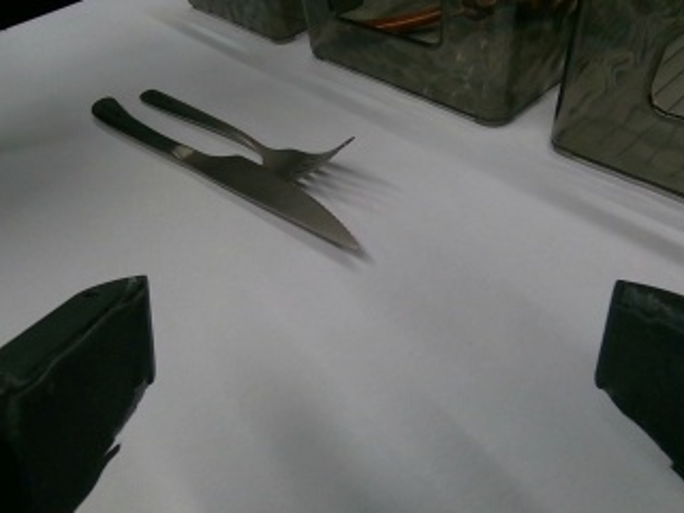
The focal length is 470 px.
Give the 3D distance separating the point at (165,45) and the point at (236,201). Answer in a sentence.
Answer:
Between the point at (165,45) and the point at (236,201), the distance is 21.6 centimetres.
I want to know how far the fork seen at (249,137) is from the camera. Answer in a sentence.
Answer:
The estimated depth of the fork seen at (249,137) from the camera is 24.5 centimetres.
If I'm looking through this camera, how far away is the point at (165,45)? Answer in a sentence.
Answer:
Along the camera's viewing axis, the point at (165,45) is 35.7 centimetres out.
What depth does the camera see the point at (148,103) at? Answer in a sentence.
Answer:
From the lens, the point at (148,103) is about 29.3 centimetres away.
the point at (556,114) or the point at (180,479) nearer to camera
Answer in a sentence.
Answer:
In the comparison between the point at (556,114) and the point at (180,479), the closer to the camera is the point at (180,479).
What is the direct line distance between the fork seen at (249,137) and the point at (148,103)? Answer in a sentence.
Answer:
The actual distance between the fork seen at (249,137) and the point at (148,103) is close to 9.5 centimetres.
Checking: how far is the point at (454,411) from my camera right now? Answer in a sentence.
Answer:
The range from the camera to the point at (454,411) is 13.7 centimetres.
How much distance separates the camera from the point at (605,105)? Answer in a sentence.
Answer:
Measured from the camera, the point at (605,105) is 18.3 centimetres away.
